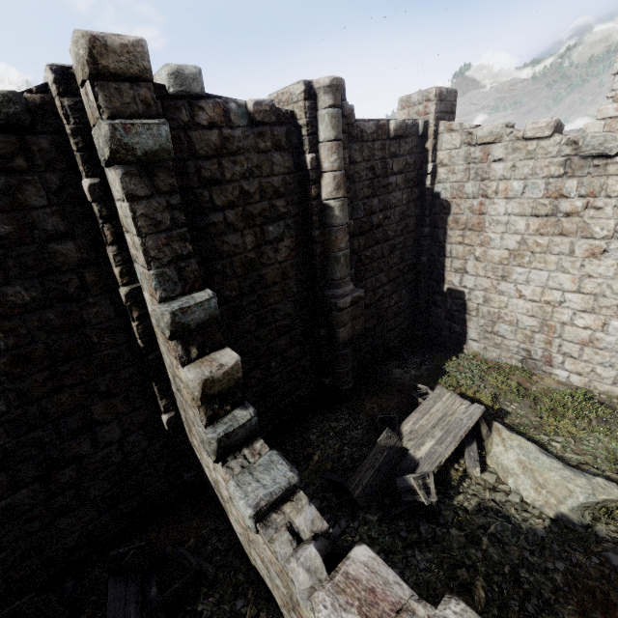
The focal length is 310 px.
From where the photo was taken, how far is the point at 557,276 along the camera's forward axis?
8.36 metres

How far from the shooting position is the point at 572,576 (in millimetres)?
4832

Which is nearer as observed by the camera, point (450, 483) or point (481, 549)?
point (481, 549)

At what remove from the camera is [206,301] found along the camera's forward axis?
4723mm

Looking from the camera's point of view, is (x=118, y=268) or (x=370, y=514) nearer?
(x=118, y=268)

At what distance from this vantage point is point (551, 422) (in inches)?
302

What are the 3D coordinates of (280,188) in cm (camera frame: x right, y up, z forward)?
(-64, 269, 691)

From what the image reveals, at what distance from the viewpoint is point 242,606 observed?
16.6ft

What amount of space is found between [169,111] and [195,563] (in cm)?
797

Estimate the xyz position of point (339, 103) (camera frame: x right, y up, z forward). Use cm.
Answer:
(66, 444, 669)

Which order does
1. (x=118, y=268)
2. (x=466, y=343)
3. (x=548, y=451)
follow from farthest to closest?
(x=466, y=343) → (x=548, y=451) → (x=118, y=268)

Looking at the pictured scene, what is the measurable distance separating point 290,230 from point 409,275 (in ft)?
18.4

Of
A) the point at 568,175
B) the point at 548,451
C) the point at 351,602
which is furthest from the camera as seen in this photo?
the point at 568,175

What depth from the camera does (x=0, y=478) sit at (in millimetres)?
4895

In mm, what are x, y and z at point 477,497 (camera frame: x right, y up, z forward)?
(3385, -3792, 6207)

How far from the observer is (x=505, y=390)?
9.05 metres

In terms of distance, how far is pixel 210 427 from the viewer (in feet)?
15.8

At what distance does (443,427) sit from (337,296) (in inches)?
156

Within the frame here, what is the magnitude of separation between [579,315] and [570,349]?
1.06 m

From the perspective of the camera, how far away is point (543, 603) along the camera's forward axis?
4578 mm

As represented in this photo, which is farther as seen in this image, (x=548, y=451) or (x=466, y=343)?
(x=466, y=343)

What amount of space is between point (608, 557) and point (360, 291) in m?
6.56

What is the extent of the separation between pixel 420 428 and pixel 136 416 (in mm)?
6284
